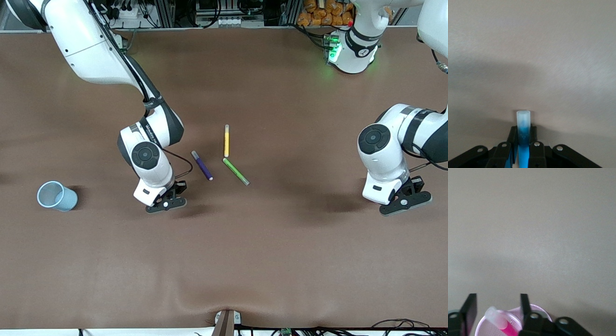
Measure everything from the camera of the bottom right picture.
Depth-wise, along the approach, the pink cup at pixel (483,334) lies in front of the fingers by 3.0 inches.
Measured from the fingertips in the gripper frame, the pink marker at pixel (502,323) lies 0.1 inches to the right, 1.6 inches down and 1.7 inches forward.
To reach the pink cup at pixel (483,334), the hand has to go left.
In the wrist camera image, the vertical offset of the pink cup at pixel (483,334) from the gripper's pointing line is 3.0 inches down.
